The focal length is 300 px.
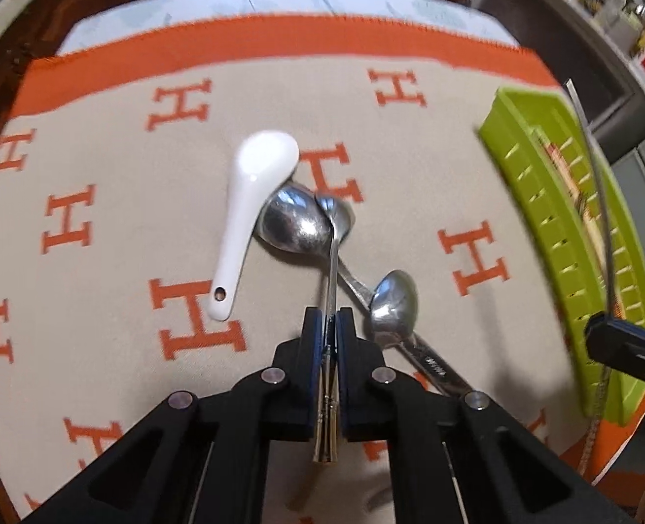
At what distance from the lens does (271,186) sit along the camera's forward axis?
161 mm

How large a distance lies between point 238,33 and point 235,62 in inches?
1.95

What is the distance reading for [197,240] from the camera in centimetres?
16.0

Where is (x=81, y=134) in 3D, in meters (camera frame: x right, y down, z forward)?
(-0.189, -0.092, 0.164)

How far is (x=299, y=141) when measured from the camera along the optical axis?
18.8 centimetres

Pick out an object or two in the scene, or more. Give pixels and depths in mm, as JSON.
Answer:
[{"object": "larger steel tablespoon", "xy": [296, 224], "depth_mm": 160}, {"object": "small slim steel teaspoon", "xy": [336, 239], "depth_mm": 160}, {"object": "white ceramic soup spoon", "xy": [252, 214], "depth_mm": 156}]

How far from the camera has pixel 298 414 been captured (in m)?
0.07

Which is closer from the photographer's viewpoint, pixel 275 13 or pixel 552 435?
pixel 552 435

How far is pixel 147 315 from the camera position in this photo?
0.475ft

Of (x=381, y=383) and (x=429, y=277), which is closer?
(x=381, y=383)

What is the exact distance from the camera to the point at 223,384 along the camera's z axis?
142 millimetres

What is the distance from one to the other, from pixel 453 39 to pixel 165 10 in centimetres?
35.0

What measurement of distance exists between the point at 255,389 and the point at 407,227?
0.14 metres

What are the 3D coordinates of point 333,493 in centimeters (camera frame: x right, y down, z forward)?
(0.5, 13.0, 13.2)

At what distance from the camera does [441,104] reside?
0.726ft

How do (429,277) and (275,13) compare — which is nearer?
(429,277)

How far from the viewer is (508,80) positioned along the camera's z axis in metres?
0.26

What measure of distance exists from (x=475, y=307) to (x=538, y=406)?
0.10 meters
